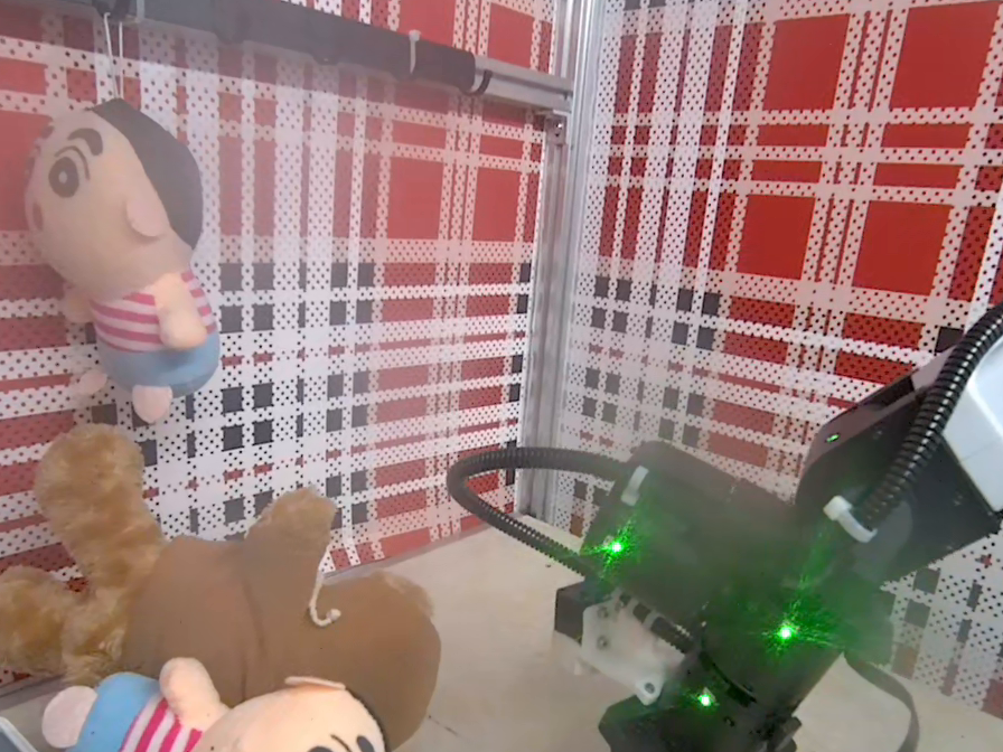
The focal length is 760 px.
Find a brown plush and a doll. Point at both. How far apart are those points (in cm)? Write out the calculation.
Brown plush: at (221, 604), depth ≈ 45.8 cm
Doll: at (115, 176), depth ≈ 44.8 cm
Offset in the image plane ≈ 24.8 cm
Depth offset = 45.8 − 44.8 = 1.0 cm
Straight-line distance = √(offset in the image plane² + depth offset²) = √(24.8² + 1.0²) = 24.8 cm
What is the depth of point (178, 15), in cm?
51.8
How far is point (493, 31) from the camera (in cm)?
77.5
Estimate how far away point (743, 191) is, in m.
0.77
